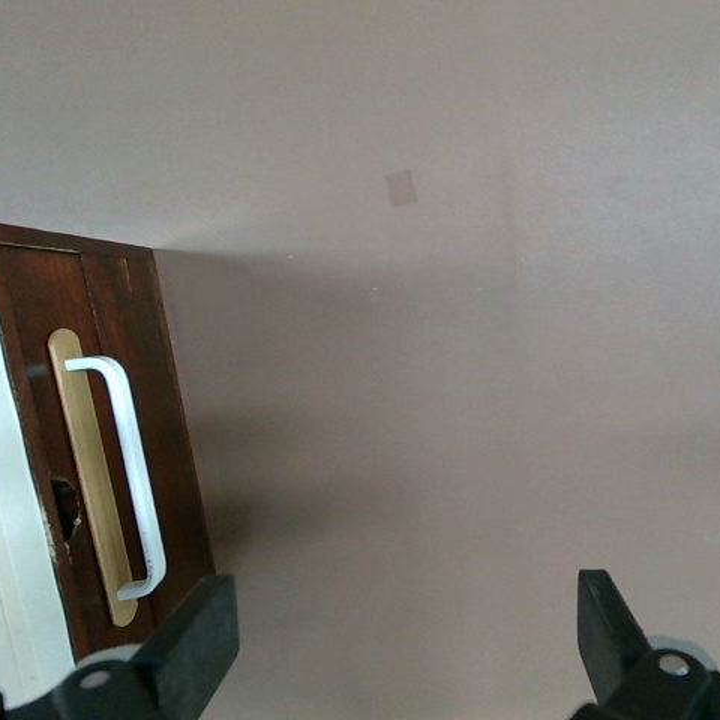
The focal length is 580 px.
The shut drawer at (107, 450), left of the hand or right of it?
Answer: Left
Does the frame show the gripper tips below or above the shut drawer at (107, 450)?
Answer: Below
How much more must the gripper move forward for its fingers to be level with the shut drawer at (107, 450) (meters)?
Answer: 0.229 m
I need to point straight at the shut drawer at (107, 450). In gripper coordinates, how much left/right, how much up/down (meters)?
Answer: Left by 0.218 m, down by 0.042 m
